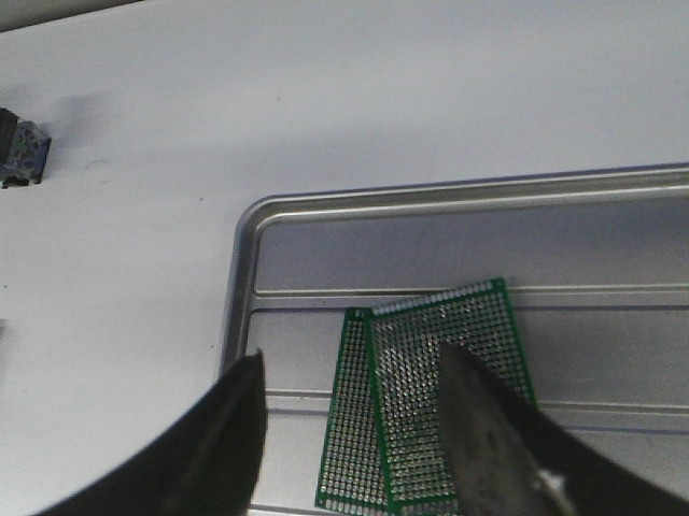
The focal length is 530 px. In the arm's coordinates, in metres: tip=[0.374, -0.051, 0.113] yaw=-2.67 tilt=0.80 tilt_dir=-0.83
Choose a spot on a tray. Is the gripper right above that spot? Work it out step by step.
Tray: pixel (589, 246)
Where the gripper would land: (427, 426)
Error right in the picture ≈ 0.071 m
Error up in the picture ≈ 0.067 m
Picture right, in the arm's axes = (cos(yaw), sin(yaw)) = (cos(-2.67), sin(-2.67)) = (-0.891, -0.454)
Picture up, in the arm's axes = (-sin(yaw), cos(yaw)) = (0.454, -0.891)
Move = error right × picture right + error up × picture up = 0.071 × (-0.891, -0.454) + 0.067 × (0.454, -0.891) = (-0.033, -0.092) m
Target = tip + move = (0.374, -0.051) + (-0.033, -0.092) = (0.341, -0.143) m
Distance to move = √((-0.033)² + (-0.092)²) = 0.098 m
Lined up (within 0.02 m)? 0.098 ≥ 0.02, so no
